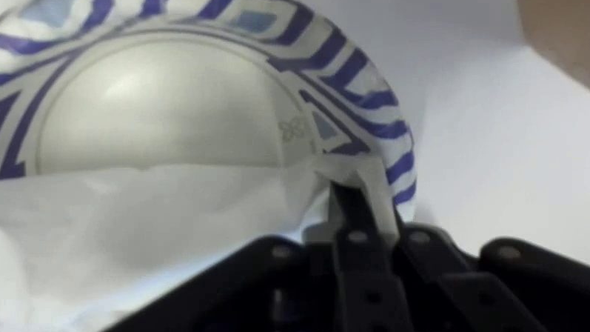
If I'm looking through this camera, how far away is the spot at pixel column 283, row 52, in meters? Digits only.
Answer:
0.17
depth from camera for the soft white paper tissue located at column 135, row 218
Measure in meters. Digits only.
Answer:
0.17
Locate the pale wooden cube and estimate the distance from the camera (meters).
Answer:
pale wooden cube not found
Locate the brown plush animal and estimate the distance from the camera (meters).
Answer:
no brown plush animal visible
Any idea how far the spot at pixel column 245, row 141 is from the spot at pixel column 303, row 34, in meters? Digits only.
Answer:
0.04
